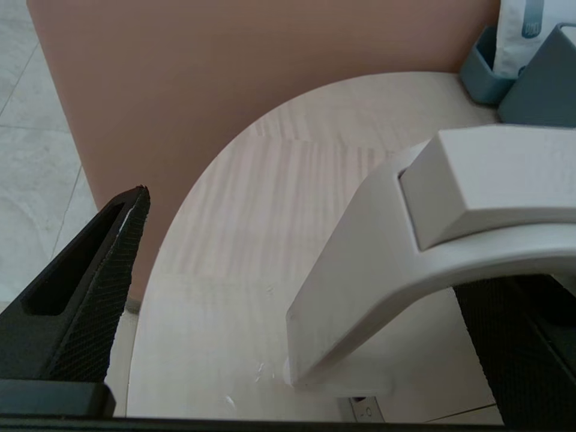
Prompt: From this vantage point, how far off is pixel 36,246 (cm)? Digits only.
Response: 101.1

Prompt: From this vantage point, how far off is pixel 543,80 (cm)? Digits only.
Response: 36.0

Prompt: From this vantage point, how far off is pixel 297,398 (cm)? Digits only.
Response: 21.7

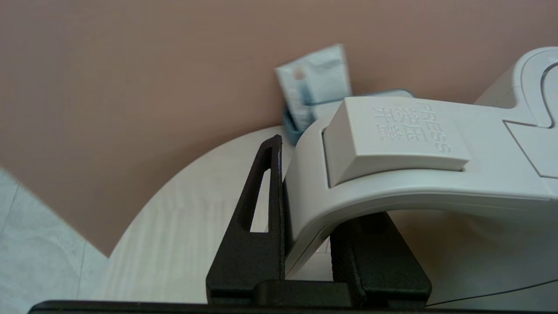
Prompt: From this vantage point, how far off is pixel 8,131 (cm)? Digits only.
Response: 40.2

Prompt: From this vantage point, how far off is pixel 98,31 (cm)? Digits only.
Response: 32.8

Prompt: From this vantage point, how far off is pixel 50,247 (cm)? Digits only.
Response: 109.1

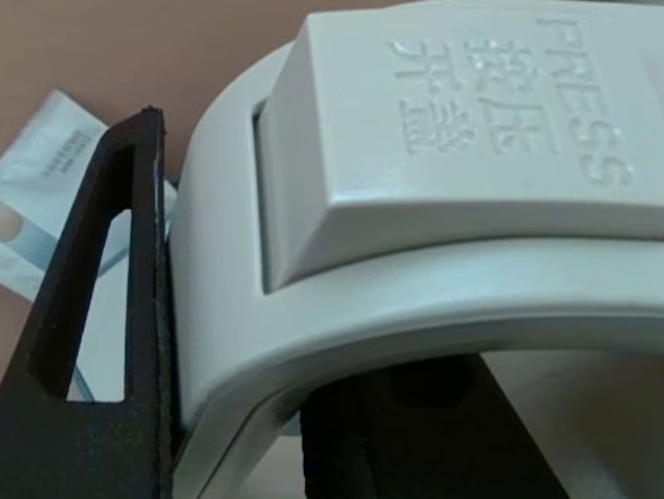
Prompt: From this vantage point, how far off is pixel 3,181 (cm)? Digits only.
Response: 39.7

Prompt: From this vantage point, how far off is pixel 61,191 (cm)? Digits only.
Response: 40.7

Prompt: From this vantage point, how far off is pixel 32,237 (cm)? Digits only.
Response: 41.4

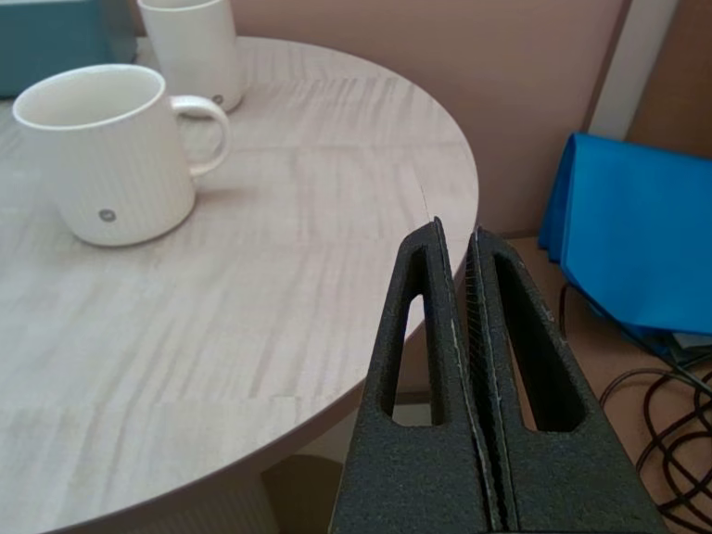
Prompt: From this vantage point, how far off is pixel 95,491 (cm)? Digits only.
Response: 28.3

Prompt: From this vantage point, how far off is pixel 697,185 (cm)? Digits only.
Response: 68.6

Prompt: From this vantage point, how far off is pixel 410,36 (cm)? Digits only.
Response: 73.1

